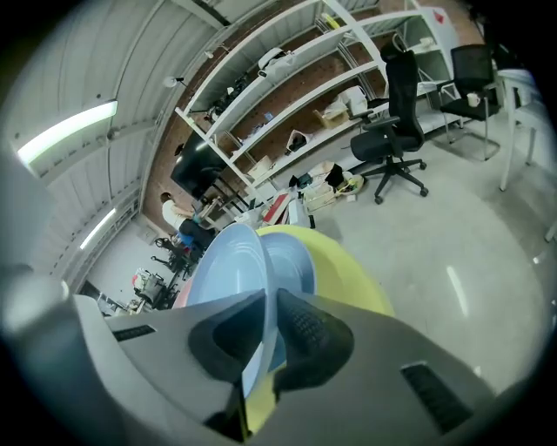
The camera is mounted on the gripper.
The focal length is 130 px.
Prompt: How far is the surface at <397, 249> from where the picture was taken, in cm?
Response: Approx. 65.5 centimeters

Prompt: Looking at this photo, what's the depth of the surface at <355, 275>, in cm?
Response: Approx. 13.8 centimeters

Prompt: Is it the case that the surface at <316, 158> lies farther from the camera than the surface at <340, 279>? Answer yes or no.
Response: Yes

Prompt: please estimate depth for the surface at <307, 214>
I need it in cm.
Response: Approx. 105.1 centimeters

Prompt: Need to know the nearer one: the surface at <179, 125> or the surface at <359, 210>.
Response: The surface at <359, 210>

